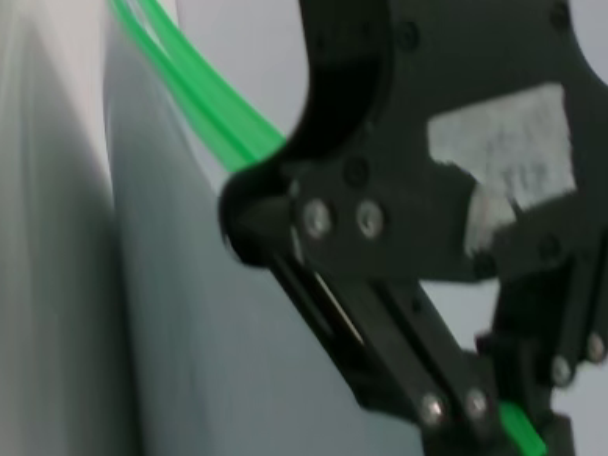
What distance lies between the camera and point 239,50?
658 mm

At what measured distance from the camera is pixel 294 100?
626 mm

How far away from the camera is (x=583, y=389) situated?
47.7 cm

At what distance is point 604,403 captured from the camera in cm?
47.1

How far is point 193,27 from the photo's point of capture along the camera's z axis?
2.228 feet

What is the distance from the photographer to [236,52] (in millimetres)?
658
